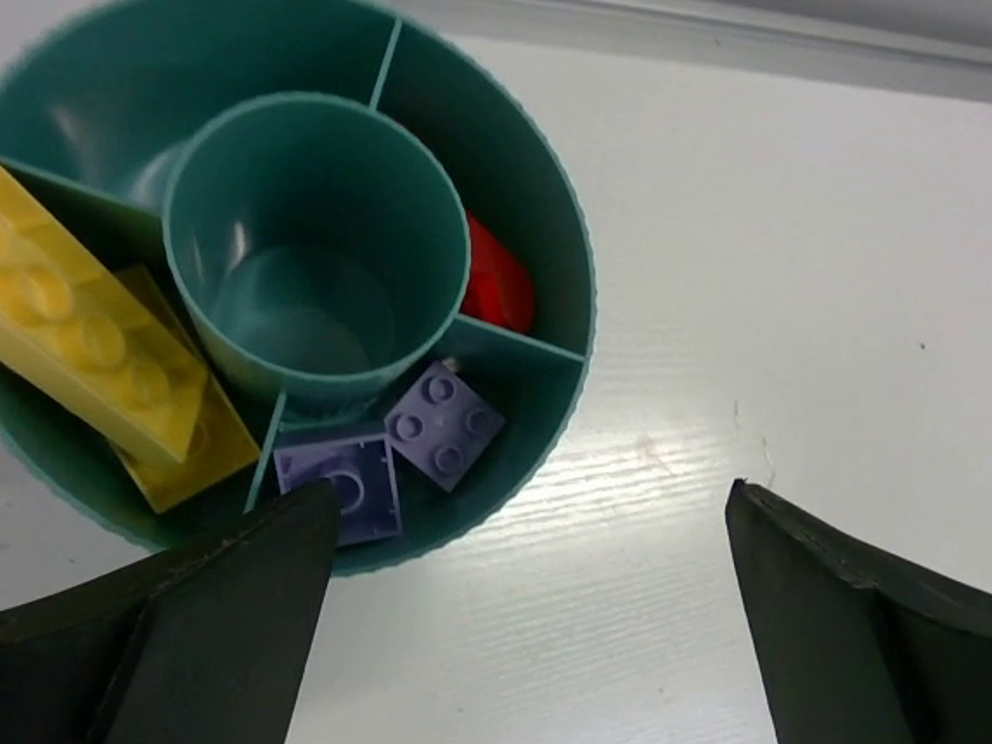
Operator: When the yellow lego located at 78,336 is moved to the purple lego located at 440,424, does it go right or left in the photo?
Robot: Right
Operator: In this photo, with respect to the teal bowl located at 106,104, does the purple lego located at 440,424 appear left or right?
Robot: Right
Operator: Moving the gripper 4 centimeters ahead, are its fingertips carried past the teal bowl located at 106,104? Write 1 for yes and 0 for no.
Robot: 0
